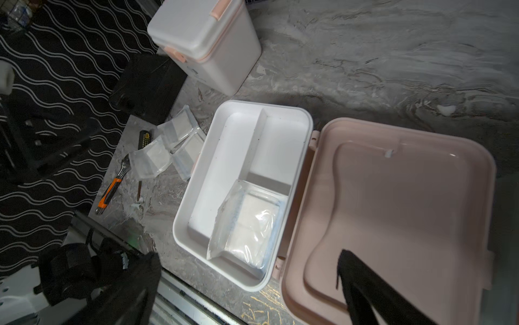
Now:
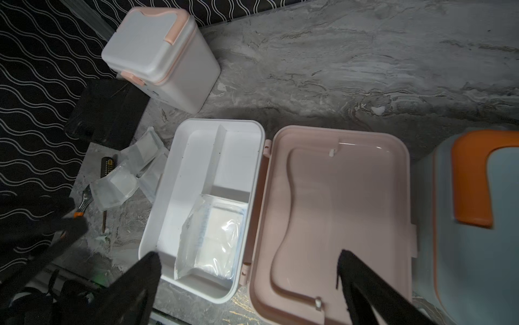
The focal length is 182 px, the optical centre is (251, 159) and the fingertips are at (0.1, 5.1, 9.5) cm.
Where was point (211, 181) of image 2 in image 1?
[248, 167]
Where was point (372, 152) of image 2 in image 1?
[443, 160]
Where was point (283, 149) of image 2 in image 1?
[331, 143]
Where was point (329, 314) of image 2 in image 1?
out of view
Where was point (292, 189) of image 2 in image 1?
[337, 189]
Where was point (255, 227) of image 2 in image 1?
[293, 223]
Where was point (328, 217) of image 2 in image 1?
[376, 226]
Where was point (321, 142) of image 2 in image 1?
[378, 140]
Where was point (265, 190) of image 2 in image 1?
[307, 186]
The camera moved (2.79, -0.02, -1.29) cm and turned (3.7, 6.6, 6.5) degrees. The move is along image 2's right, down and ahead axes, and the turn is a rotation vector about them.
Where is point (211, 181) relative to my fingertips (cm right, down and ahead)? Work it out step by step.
In image 1: (248, 167)
Lens distortion: small
Without the rotation = (248, 167) rotated by (-3.7, -6.6, -6.5) degrees = (228, 180)
Parallax in x = 228 − 211 = 17 px
Pixels from centre = 228 − 251 = -23 px
Depth = (focal length × move right − pixels from centre × move ahead) ÷ parallax = (182 × 2.79 − (-23) × (-1.29)) ÷ 17 = (507.78 − 29.67) ÷ 17 = 478.11 ÷ 17 = 28.1 cm
Right of the camera ≈ -6.2 cm
Down from the camera ≈ 3.2 cm
Offset = (right, down, depth) − fingertips = (-6.2, 3.2, 28.1) − (0.1, 5.1, 9.5) = (-6.3, -1.9, 18.6) cm
Would the fingertips close on that exact spot? no
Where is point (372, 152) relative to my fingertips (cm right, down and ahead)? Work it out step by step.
In image 1: (443, 160)
Lens distortion: small
Without the rotation = (443, 160) rotated by (-3.7, -6.6, -6.5) degrees = (403, 153)
Parallax in x = 403 − 372 = 31 px
Pixels from centre = 403 − 251 = 152 px
Depth = (focal length × move right − pixels from centre × move ahead) ÷ parallax = (182 × 2.79 − 152 × (-1.29)) ÷ 31 = (507.78 − (-196.08)) ÷ 31 = 703.86 ÷ 31 = 22.7 cm
Right of the camera ≈ 15.2 cm
Down from the camera ≈ -0.7 cm
Offset = (right, down, depth) − fingertips = (15.2, -0.7, 22.7) − (0.1, 5.1, 9.5) = (15.1, -5.8, 13.2) cm
Would the fingertips close on that exact spot? no
